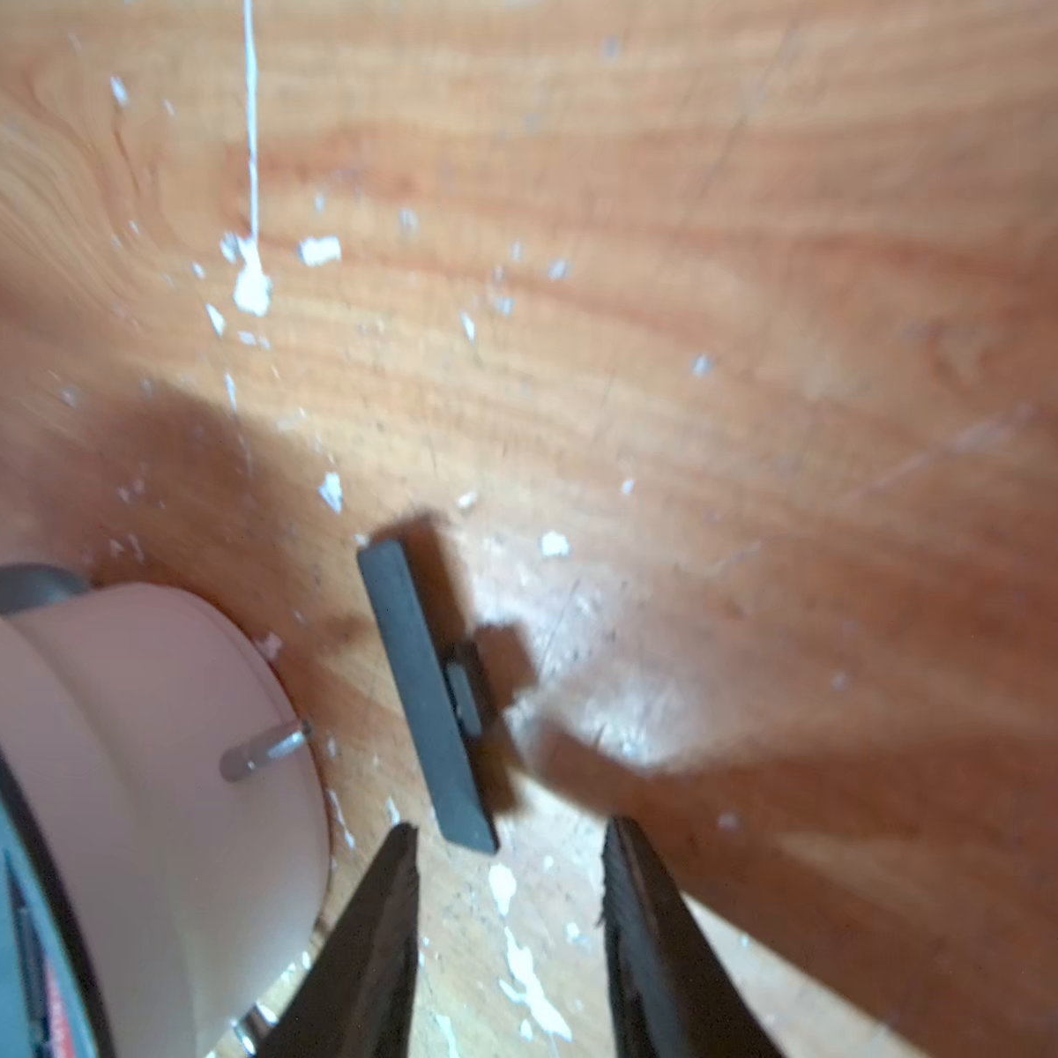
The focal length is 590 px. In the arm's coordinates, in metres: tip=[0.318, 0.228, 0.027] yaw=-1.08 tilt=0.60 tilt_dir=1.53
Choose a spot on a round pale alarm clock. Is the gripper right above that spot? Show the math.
Round pale alarm clock: at (147, 760)
Where the gripper would land: (554, 810)
Offset right in the image ≈ -0.067 m
Offset up in the image ≈ 0.005 m
Image right, in the arm's axes = (cos(yaw), sin(yaw)) = (cos(-1.08), sin(-1.08)) = (0.471, -0.882)
Image up, in the arm's axes = (-sin(yaw), cos(yaw)) = (0.882, 0.471)
Move = offset right × image right + offset up × image up = -0.067 × (0.471, -0.882) + 0.005 × (0.882, 0.471) = (-0.027, 0.061) m
Goal = tip + move = (0.318, 0.228) + (-0.027, 0.061) = (0.291, 0.289) m
Distance to move = √((-0.027)² + 0.061²) = 0.067 m
Lined up (within 0.02 m)? 0.067 ≥ 0.02, so no
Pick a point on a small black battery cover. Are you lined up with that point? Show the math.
Small black battery cover: at (425, 685)
Where the gripper would land: (554, 810)
Offset right in the image ≈ -0.023 m
Offset up in the image ≈ 0.018 m
Image right, in the arm's axes = (cos(yaw), sin(yaw)) = (cos(-1.08), sin(-1.08)) = (0.471, -0.882)
Image up, in the arm's axes = (-sin(yaw), cos(yaw)) = (0.882, 0.471)
Move = offset right × image right + offset up × image up = -0.023 × (0.471, -0.882) + 0.018 × (0.882, 0.471) = (0.005, 0.029) m
Goal = tip + move = (0.318, 0.228) + (0.005, 0.029) = (0.323, 0.257) m
Distance to move = √(0.005² + 0.029²) = 0.029 m
Lined up (within 0.02 m)? 0.029 ≥ 0.02, so no
